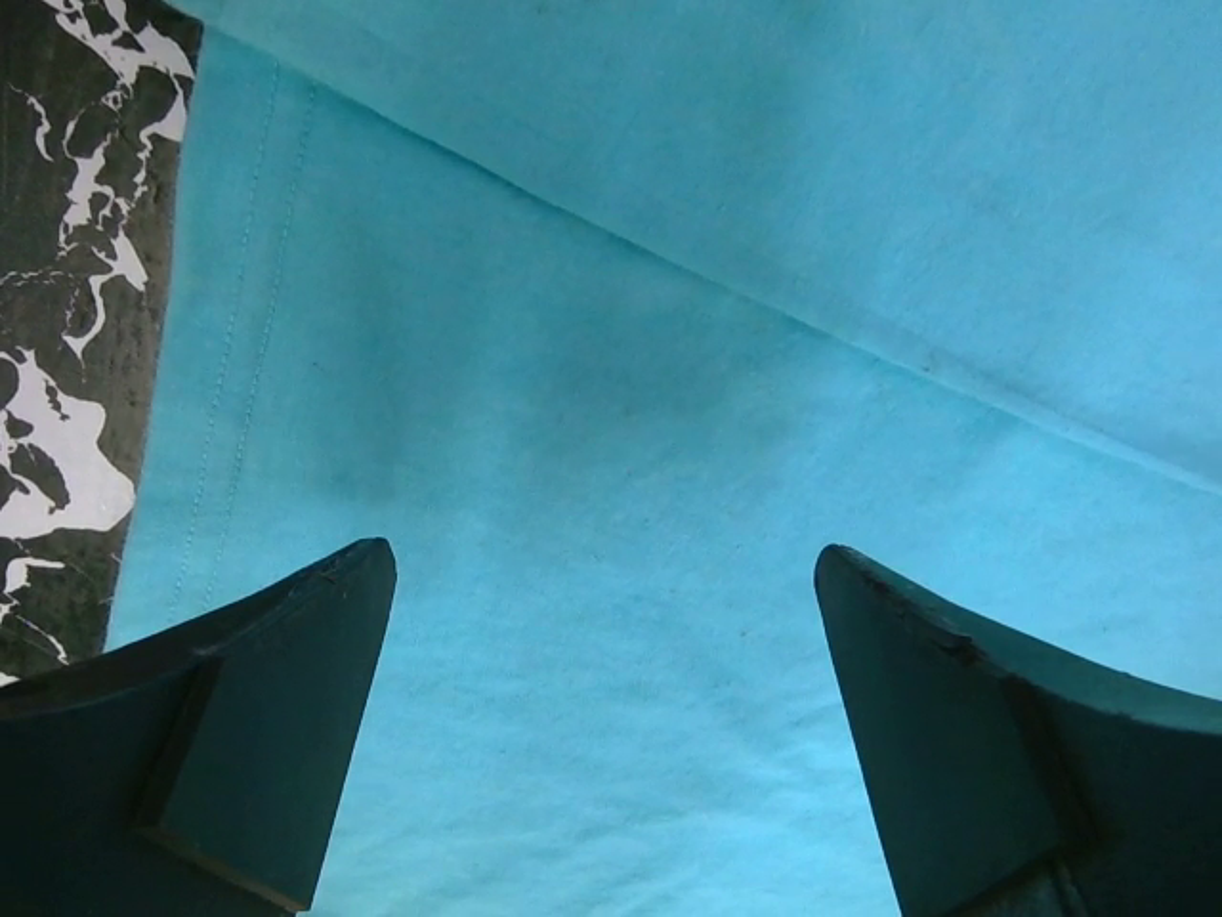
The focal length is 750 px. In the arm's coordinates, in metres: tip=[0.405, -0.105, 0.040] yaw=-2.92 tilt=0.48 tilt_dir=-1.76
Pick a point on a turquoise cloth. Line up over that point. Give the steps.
Turquoise cloth: at (608, 453)
Where the gripper would land: (582, 500)
Gap right in the picture ≈ 0.006 m
Gap up in the picture ≈ 0.011 m
Picture right, in the arm's axes = (cos(yaw), sin(yaw)) = (cos(-2.92), sin(-2.92)) = (-0.976, -0.220)
Picture up, in the arm's axes = (-sin(yaw), cos(yaw)) = (0.220, -0.976)
Move = gap right · picture right + gap up · picture up = 0.006 · (-0.976, -0.220) + 0.011 · (0.220, -0.976) = (-0.003, -0.012) m
Target = tip + move = (0.405, -0.105) + (-0.003, -0.012) = (0.402, -0.117) m
Distance to move = √((-0.003)² + (-0.012)²) = 0.012 m
Lined up to begin with (within 0.02 m)? 0.012 < 0.02, so yes
